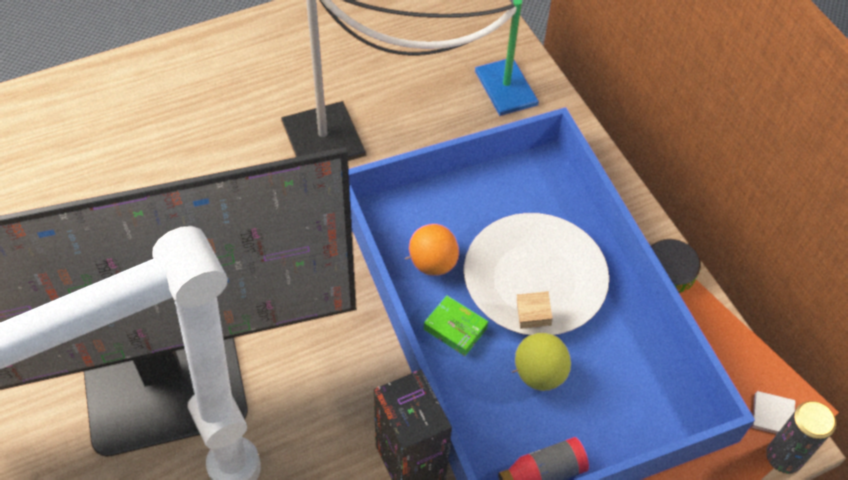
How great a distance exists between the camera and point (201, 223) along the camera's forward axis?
3.901ft

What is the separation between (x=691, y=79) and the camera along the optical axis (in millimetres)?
1915

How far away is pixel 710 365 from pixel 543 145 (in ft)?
1.624

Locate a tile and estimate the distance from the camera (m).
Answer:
[771,412], 1.485 m

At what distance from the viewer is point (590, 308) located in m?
1.559

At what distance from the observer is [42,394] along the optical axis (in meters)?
1.483

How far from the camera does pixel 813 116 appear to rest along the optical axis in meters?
1.633

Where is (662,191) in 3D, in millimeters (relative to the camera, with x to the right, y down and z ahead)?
(501, -102, 2164)

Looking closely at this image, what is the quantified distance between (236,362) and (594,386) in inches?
20.69

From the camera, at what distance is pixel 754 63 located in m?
1.724

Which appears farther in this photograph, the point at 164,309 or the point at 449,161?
the point at 449,161

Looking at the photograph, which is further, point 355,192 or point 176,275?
point 355,192

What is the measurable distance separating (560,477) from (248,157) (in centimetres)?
74.7

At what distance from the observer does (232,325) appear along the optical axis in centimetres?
139.1

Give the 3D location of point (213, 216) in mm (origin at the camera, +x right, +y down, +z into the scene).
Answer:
(-242, -27, 1184)

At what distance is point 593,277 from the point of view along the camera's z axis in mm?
1596

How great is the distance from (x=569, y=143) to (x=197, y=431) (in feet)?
2.482

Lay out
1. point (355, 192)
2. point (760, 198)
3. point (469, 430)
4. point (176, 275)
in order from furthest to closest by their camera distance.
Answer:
point (760, 198) > point (355, 192) > point (469, 430) > point (176, 275)
